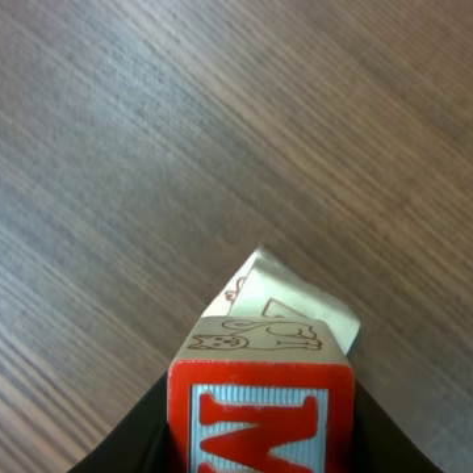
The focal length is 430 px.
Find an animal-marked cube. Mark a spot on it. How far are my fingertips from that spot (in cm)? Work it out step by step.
Where the fingertips would meet: at (259, 391), depth: about 9.5 cm
Animal-marked cube: at (259, 375), depth: about 7.2 cm
Forward = object depth - fingertip depth = 7.2 - 9.5 = -2.3 cm
Right of the fingertips: about 0.0 cm
Down from the fingertips: about -1.1 cm
Total distance = sqrt(forward^2 + right^2 + down^2) = sqrt((-2.3)^2 + 0.0^2 + (-1.1)^2) = 2.5 cm
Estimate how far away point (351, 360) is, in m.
0.165
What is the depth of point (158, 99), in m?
0.165
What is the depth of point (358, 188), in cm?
16.4
